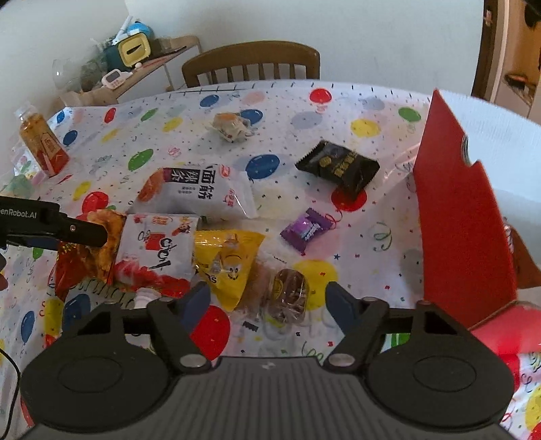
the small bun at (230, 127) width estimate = 1.9 inches
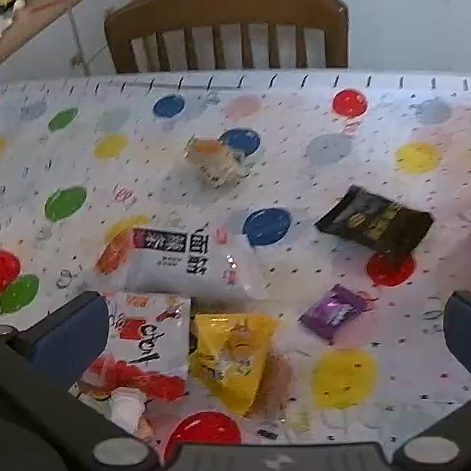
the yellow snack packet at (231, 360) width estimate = 1.9 inches
